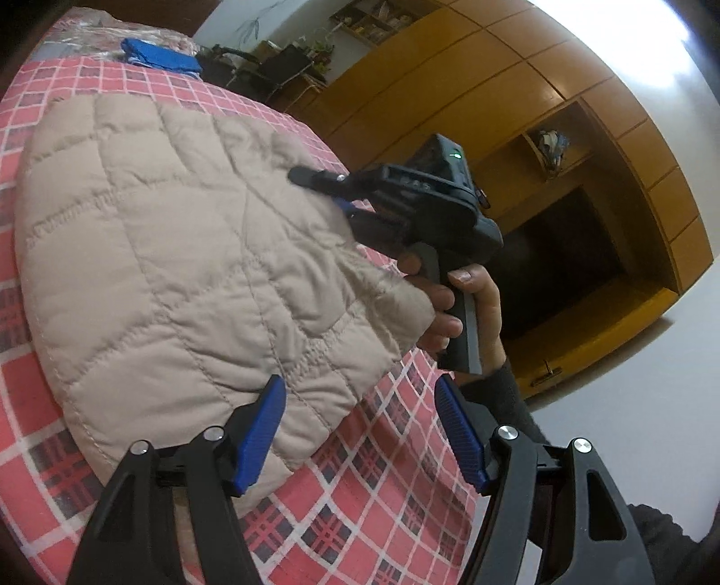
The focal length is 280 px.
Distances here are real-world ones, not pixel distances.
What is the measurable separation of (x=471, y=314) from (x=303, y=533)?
0.700ft

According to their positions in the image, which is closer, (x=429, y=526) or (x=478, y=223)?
(x=478, y=223)

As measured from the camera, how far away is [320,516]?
175 millimetres

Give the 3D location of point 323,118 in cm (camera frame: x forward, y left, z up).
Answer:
(158.1, 26.3, 132.6)

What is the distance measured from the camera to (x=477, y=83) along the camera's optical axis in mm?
1085

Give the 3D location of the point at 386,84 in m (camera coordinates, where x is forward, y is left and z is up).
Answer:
(1.326, -0.158, 1.431)

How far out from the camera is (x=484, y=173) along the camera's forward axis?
142.3 cm

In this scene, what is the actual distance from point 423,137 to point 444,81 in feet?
1.398

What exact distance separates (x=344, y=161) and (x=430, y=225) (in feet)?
5.546

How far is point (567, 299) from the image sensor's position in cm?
167.3

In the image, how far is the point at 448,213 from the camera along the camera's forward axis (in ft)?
0.567

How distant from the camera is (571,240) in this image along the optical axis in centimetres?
154.3

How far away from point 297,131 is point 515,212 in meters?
1.604

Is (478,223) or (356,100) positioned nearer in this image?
(478,223)

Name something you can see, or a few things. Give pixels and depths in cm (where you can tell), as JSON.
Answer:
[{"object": "bed", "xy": [382, 495], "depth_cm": 23.8}, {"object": "beige quilted jacket", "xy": [180, 252]}]

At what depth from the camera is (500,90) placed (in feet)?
3.394

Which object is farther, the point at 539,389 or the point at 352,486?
the point at 539,389

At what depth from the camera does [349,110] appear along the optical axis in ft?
4.877
